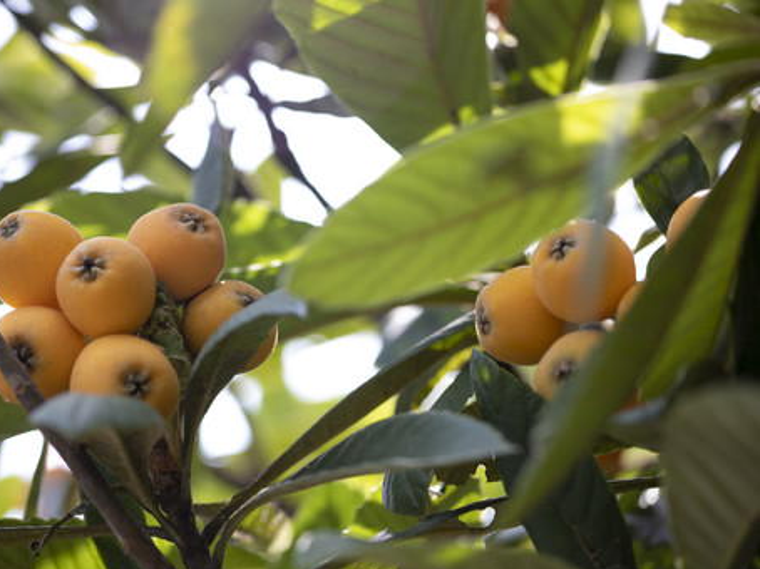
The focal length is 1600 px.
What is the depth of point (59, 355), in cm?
57.8
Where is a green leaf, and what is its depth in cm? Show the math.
Position in the image: (389, 456)
Edges: (225, 526), (489, 425)
Size in pixels = sqrt((489 - 225)^2 + (526 - 425)^2) = 283 px
Physical size: about 9.3 cm
Distance from the camera = focal length * physical size / size in pixels = 1600 * 9.3 / 283 = 52.6 cm
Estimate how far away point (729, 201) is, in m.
0.53
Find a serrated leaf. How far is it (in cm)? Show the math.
Position in the image: (360, 405)
Edges: (206, 529), (471, 318)
Size in pixels = sqrt((471 - 206)^2 + (529 - 318)^2) = 339 px
Physical size: about 13.7 cm
Distance from the camera = focal length * physical size / size in pixels = 1600 * 13.7 / 339 = 64.7 cm
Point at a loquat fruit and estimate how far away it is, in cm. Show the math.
Position in the image: (128, 372)
Edges: (79, 357), (178, 387)
Size in pixels = sqrt((178 - 79)^2 + (387 - 357)^2) = 103 px
Physical size: about 3.6 cm
Distance from the camera = focal length * physical size / size in pixels = 1600 * 3.6 / 103 = 55.9 cm
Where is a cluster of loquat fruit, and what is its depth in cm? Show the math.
Position in the image: (109, 300)
Edges: (2, 300), (260, 293)
Size in pixels = sqrt((260 - 2)^2 + (300 - 293)^2) = 258 px
Physical size: about 9.4 cm
Distance from the camera = focal length * physical size / size in pixels = 1600 * 9.4 / 258 = 58.3 cm
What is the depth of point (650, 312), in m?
0.49
